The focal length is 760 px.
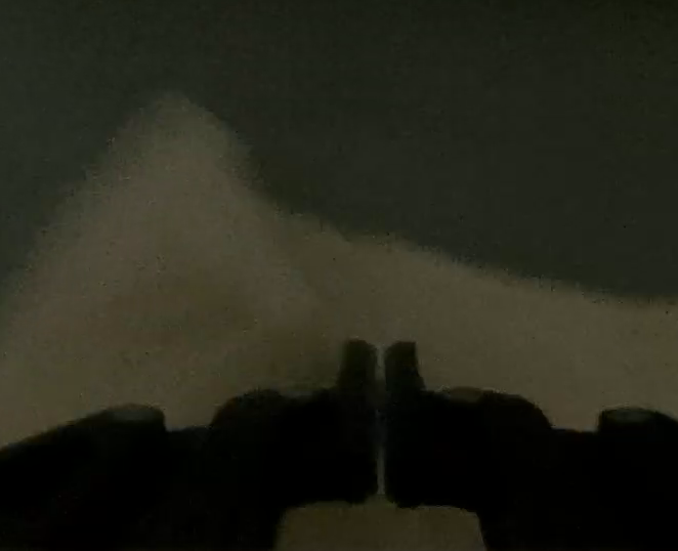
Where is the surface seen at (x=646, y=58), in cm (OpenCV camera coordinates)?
(10.8, -7.4, 24.2)

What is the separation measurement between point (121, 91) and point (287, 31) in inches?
3.01

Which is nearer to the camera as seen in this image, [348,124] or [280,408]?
[280,408]

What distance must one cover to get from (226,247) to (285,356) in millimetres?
47

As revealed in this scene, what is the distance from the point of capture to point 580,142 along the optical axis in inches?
9.02

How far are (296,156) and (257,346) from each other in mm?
80

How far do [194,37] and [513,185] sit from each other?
0.544ft

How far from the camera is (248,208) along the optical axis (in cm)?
24.5

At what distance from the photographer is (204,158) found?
261 millimetres

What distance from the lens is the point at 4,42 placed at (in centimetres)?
36.4

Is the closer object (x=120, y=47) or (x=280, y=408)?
(x=280, y=408)

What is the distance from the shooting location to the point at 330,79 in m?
0.277

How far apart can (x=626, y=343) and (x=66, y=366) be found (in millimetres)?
162

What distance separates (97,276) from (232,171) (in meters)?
0.059

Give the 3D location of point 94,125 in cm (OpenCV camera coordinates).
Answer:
(-10.3, -6.0, 30.2)

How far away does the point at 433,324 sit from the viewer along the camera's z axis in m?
0.203

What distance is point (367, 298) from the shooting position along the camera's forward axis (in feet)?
0.700

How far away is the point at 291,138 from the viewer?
26.5 centimetres

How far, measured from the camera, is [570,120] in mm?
235

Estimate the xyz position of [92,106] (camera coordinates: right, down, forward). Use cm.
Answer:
(-10.8, -7.1, 31.1)
